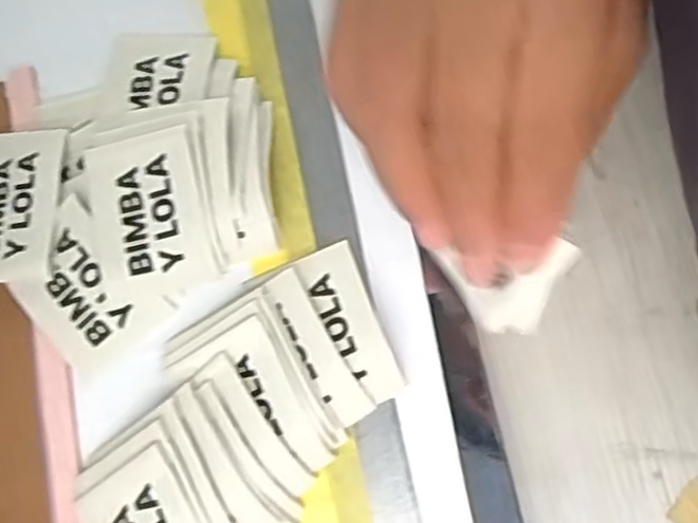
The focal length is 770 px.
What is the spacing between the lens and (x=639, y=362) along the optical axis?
0.907 feet

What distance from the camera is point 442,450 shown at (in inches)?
10.14

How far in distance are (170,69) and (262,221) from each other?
7.0 cm

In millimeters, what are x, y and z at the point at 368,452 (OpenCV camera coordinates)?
(6, 64, 257)

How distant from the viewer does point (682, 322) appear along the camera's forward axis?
10.91 inches

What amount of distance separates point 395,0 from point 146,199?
0.117 m

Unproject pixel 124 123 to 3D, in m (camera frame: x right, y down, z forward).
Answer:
(-0.082, -0.051, 0.277)

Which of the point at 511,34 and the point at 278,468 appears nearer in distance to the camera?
the point at 511,34

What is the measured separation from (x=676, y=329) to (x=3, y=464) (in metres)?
0.243

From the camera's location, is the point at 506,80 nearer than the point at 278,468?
Yes

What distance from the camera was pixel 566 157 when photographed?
191 millimetres

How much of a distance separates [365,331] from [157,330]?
0.242ft

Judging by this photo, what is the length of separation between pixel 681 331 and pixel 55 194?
22.9cm

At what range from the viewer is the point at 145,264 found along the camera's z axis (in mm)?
262

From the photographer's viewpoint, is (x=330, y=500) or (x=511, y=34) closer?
(x=511, y=34)

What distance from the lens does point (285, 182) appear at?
0.277 metres

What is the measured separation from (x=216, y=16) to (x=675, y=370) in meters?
0.214

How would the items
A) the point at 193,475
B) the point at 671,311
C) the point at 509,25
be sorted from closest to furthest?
the point at 509,25 < the point at 193,475 < the point at 671,311

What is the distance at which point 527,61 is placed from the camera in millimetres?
186

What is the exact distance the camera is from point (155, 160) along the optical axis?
10.38 inches

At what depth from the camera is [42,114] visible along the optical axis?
0.289m

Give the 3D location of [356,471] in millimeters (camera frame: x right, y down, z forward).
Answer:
(3, 70, 257)

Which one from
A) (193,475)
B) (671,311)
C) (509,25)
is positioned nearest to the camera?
(509,25)
